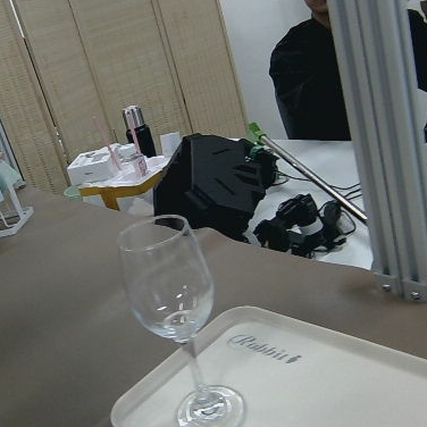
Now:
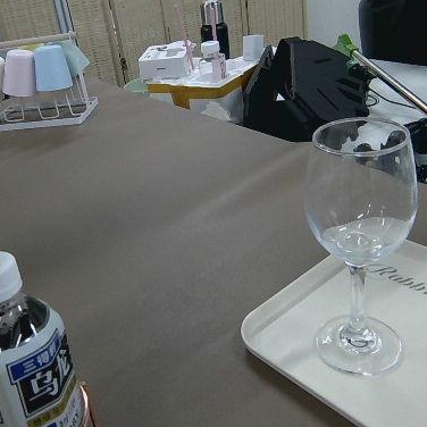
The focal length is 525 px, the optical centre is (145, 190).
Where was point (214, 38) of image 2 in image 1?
[134, 140]
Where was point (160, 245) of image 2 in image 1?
[63, 342]
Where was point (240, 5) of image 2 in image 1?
[178, 101]
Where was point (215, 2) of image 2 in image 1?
[134, 109]
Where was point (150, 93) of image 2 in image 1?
[83, 196]
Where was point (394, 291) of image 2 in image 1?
[250, 358]
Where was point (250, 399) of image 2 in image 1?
out of view
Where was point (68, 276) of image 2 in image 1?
out of view
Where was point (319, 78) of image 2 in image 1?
[218, 169]
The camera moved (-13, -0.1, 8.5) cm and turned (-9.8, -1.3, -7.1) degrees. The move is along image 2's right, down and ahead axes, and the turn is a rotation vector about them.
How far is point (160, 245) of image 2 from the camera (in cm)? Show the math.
In image 1: (63, 342)
Lens distortion: small
Corrected for the turn = (63, 342) rotated by (9.8, 1.3, 7.1) degrees = (66, 238)
Parallax in x = 66 - 160 = -94 px
Pixels from centre = 66 - 145 = -79 px
Depth = (focal length × move right - pixels from centre × move ahead) / parallax = (525 × (-13) - (-79) × 8.5) / (-94) = (-6825 - (-671.5)) / (-94) = -6153.5 / (-94) = 65.5 cm
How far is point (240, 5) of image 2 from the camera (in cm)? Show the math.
In image 1: (178, 101)
Lens distortion: small
Corrected for the turn = (178, 101) rotated by (9.8, 1.3, 7.1) degrees = (209, 11)
Parallax in x = 209 - 240 = -31 px
Pixels from centre = 209 - 145 = 64 px
Depth = (focal length × move right - pixels from centre × move ahead) / parallax = (525 × (-13) - 64 × 8.5) / (-31) = (-6825 - 544) / (-31) = -7369 / (-31) = 237.7 cm
